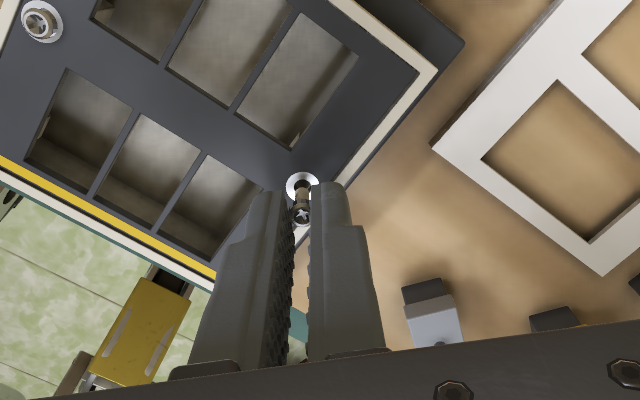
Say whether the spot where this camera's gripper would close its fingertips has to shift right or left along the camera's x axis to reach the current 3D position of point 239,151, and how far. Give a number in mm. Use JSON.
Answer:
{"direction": "left", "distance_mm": 23}

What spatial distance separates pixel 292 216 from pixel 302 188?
0.017m

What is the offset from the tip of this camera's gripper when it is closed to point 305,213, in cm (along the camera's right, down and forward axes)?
(0.1, 0.0, 0.0)

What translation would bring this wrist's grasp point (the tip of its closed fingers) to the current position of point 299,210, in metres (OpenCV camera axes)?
(-0.001, -0.001, 0.000)

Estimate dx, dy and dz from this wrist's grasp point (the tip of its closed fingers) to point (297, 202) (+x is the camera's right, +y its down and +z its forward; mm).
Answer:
(-2, -4, -3)

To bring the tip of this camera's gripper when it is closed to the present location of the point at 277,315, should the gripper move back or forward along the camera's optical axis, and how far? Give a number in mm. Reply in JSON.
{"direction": "back", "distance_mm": 46}

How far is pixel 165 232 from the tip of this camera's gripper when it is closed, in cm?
6.4

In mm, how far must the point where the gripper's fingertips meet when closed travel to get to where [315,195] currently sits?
14

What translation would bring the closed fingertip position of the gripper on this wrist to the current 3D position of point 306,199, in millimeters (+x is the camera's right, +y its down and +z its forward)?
(1, -5, -1)

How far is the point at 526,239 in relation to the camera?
24.2 cm

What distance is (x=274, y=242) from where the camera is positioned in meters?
0.120

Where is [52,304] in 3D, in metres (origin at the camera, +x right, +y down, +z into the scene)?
(-0.736, 0.288, 1.281)

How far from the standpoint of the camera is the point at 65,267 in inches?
48.23

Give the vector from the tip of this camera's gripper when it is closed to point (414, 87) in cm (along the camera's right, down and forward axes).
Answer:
(3.7, -4.2, 0.2)

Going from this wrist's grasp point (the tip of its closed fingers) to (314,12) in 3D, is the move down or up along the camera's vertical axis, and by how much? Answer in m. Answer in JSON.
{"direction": "up", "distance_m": 0.062}

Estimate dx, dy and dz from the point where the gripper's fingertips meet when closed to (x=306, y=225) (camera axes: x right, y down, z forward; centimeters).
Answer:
(0.1, 0.4, -0.1)

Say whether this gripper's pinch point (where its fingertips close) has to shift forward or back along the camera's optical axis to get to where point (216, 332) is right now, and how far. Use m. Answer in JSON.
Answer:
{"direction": "back", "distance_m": 0.060}

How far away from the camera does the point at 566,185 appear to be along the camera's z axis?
0.228 metres
